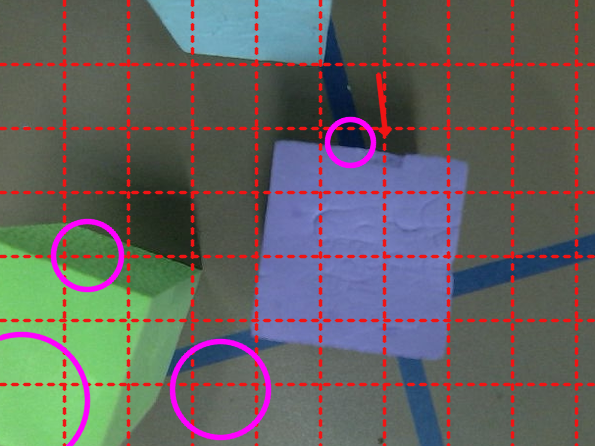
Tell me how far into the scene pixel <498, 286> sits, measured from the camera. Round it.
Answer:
about 19cm
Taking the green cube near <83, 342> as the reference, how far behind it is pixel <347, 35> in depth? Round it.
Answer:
about 6cm
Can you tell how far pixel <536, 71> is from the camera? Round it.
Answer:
about 19cm
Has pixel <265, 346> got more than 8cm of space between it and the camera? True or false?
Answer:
true
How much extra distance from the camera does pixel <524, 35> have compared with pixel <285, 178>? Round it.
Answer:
about 6cm
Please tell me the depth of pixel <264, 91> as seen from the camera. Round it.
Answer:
about 19cm
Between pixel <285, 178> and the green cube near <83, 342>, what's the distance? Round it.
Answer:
about 8cm
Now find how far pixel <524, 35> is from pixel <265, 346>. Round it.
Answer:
about 17cm
